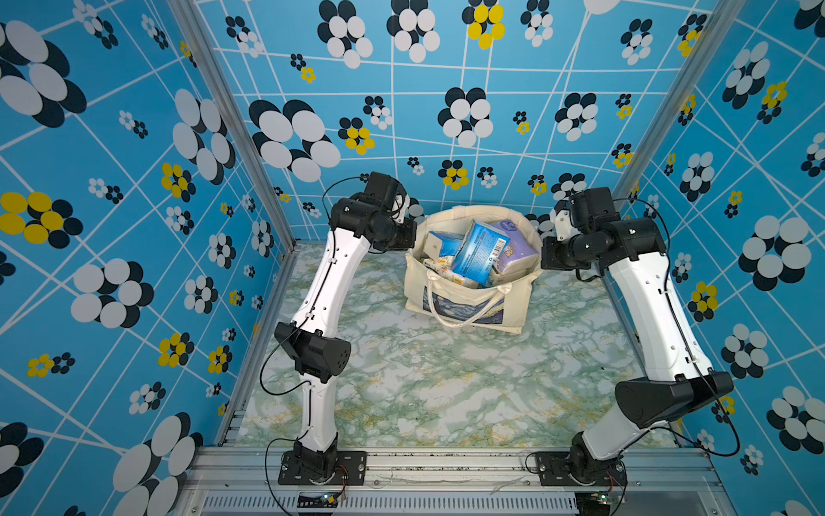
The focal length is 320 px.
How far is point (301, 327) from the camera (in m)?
0.500
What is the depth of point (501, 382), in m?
0.886
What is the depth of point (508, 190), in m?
1.096
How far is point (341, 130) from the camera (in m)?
0.931
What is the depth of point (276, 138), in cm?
95.1
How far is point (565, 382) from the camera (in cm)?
88.7
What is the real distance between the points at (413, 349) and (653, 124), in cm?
94.3
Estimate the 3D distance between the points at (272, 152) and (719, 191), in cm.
119.4
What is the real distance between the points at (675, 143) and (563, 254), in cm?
57.0
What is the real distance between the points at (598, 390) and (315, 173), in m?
1.074
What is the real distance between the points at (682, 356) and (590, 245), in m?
0.201
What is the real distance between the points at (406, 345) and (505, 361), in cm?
29.6
